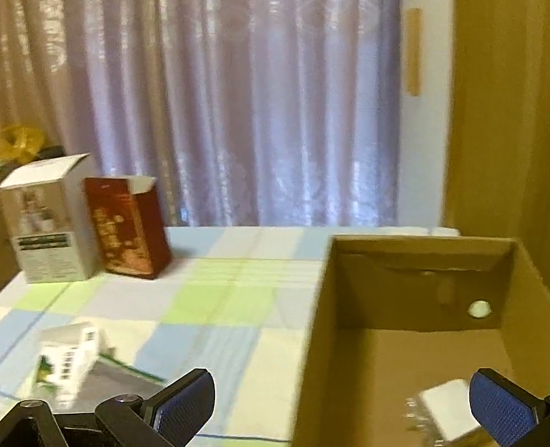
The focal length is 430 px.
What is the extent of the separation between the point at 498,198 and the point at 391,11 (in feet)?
2.980

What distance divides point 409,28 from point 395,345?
0.797 meters

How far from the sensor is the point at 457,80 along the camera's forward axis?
2.075ft

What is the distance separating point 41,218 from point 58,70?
49.76 inches

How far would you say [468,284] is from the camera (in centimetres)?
45.5

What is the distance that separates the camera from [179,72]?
1.519 meters

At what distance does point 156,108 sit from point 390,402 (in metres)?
1.419

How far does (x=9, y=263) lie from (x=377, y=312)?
1.321 metres

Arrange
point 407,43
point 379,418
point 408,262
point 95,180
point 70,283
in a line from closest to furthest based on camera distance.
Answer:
1. point 379,418
2. point 408,262
3. point 95,180
4. point 70,283
5. point 407,43

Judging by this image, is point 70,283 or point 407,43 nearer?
point 70,283

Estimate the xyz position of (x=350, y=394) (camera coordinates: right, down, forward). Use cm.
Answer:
(7.6, 17.6, 42.0)

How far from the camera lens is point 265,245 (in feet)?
2.428

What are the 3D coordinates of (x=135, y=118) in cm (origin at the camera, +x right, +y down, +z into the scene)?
(-53.3, -40.0, 157.5)

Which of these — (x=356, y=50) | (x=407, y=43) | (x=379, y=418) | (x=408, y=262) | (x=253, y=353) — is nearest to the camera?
(x=379, y=418)

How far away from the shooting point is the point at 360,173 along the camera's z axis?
1.595 m

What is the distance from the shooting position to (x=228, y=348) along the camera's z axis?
510 millimetres

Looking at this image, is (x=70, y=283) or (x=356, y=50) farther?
(x=356, y=50)

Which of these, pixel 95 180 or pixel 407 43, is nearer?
pixel 95 180

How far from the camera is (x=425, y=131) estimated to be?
921 millimetres

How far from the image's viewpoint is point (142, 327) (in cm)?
56.0

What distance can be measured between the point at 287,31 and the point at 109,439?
5.019 feet

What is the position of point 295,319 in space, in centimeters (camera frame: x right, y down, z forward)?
(2.5, 12.3, 55.0)

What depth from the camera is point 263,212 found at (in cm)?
175.8
